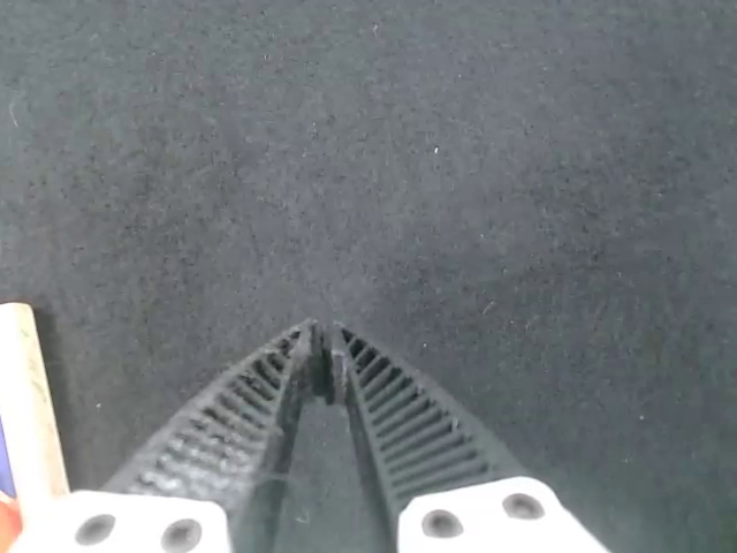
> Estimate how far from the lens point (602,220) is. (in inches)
I'd say 6.3 in.
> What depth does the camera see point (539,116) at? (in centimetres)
The depth is 16.5 cm.
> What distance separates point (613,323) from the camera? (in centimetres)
I'd say 15.5 cm.
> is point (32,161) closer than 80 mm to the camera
No.
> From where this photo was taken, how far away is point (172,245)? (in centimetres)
Close to 16.9 cm.
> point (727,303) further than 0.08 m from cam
Yes.
